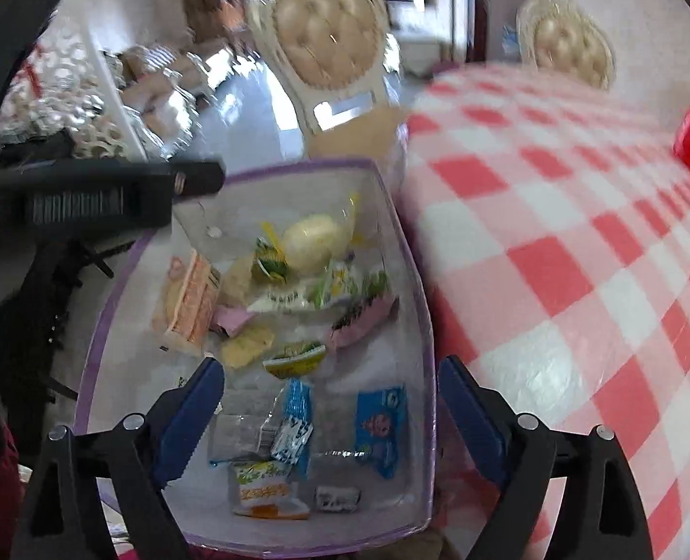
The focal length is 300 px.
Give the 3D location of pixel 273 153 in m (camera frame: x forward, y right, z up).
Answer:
(1.826, -0.469, 0.836)

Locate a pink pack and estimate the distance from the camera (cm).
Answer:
(359,322), 28.1 cm

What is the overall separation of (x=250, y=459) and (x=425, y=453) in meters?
0.156

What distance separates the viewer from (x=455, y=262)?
7.37 inches

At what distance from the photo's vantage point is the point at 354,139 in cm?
85.1

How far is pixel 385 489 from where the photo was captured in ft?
0.662

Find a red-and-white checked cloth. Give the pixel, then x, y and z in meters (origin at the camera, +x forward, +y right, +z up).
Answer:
[575, 248], at (0.186, 0.183, 0.025)

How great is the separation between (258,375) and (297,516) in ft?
0.476

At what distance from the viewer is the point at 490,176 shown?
0.790 ft

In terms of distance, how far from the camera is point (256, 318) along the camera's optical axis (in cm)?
30.3

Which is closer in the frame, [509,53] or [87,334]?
[87,334]

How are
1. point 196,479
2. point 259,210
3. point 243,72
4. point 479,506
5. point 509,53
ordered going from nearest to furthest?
point 479,506 < point 196,479 < point 259,210 < point 509,53 < point 243,72

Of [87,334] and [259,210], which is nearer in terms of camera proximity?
[259,210]

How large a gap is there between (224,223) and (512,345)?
0.331 meters

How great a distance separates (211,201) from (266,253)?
0.093 m

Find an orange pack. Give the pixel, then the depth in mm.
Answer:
(189, 302), 273 mm

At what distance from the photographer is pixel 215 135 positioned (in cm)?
214.3

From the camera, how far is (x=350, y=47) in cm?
80.6

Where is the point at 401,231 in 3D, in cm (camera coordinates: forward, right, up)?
(22.0, 4.2, 3.6)

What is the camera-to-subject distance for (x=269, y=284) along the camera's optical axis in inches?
13.29
